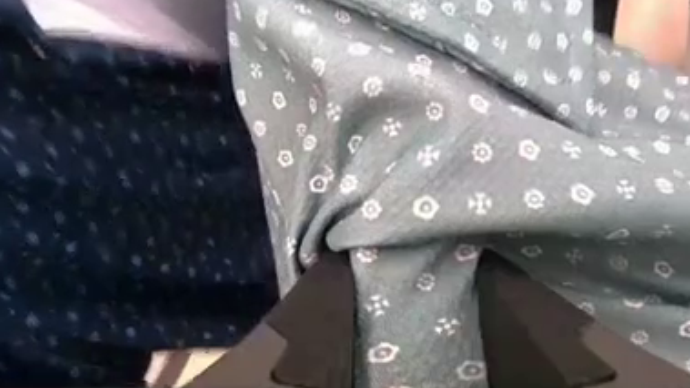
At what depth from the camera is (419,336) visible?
9.0 centimetres

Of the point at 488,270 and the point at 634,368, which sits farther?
the point at 488,270

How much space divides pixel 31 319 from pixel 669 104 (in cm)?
28.1

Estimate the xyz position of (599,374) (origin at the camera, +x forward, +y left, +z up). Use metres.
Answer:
(0.062, -0.027, -0.019)

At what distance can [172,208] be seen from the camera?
1.066 feet

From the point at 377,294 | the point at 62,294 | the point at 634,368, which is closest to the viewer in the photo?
the point at 634,368

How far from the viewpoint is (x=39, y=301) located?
0.938 ft

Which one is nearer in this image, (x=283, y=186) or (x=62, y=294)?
(x=283, y=186)

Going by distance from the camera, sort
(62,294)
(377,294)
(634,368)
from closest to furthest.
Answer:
(634,368) < (377,294) < (62,294)

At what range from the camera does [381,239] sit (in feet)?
0.299

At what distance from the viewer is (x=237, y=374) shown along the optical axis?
0.204 ft

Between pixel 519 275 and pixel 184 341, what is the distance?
0.284m

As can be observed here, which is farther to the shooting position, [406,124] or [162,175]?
[162,175]

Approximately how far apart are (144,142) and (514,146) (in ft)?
0.826

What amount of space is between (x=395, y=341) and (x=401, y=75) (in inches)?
1.68

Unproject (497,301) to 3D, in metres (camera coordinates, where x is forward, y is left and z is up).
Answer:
(0.082, -0.021, -0.015)

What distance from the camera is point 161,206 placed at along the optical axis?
0.321m

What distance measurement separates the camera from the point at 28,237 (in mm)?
278

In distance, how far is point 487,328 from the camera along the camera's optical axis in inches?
3.43

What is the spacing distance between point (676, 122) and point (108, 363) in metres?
0.282

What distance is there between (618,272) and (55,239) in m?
0.261

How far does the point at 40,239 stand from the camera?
282mm

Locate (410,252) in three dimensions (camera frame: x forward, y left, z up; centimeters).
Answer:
(9.3, -1.0, -0.9)
